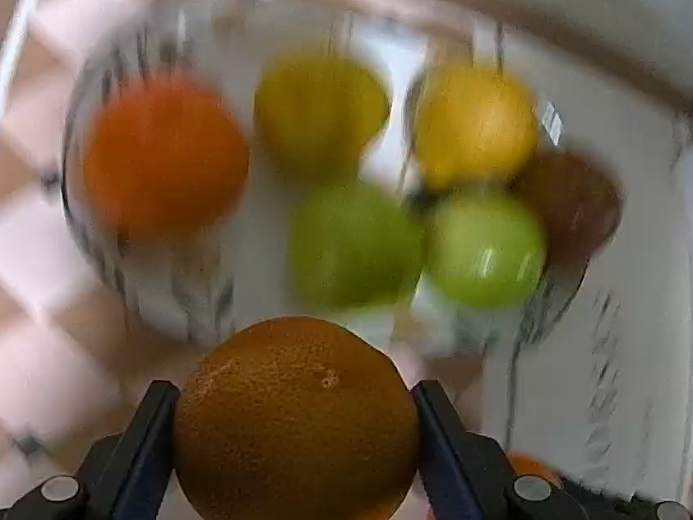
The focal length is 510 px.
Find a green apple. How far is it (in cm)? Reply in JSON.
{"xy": [487, 243], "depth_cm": 21.3}
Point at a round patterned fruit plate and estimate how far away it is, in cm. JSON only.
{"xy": [222, 280], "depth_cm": 22.1}
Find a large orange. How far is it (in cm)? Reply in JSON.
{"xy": [295, 420], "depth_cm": 9.1}
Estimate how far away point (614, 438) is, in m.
0.30
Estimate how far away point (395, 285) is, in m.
0.21
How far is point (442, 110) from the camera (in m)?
0.22
